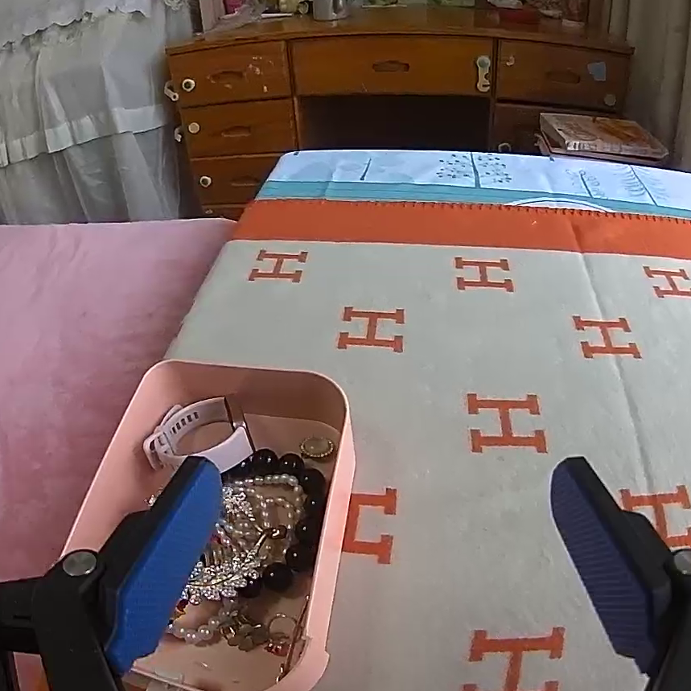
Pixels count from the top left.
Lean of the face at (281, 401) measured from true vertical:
2°
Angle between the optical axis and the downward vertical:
45°
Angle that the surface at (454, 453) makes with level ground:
0°
